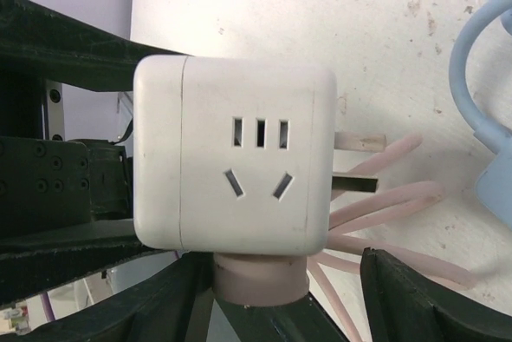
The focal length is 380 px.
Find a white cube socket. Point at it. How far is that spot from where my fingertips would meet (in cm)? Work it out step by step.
Where the fingertips would meet: at (287, 254), depth ≈ 14.9 cm
White cube socket: at (235, 115), depth ≈ 10.3 cm
Forward = object depth − fingertip depth = 10.3 − 14.9 = -4.6 cm
Right of the fingertips ≈ -1.3 cm
Down from the fingertips ≈ -4.4 cm
Straight-line distance = √(forward² + right² + down²) = √((-4.6)² + (-1.3)² + (-4.4)²) = 6.5 cm
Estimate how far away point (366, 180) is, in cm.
13.7
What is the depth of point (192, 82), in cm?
10.2
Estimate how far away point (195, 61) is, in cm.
10.3
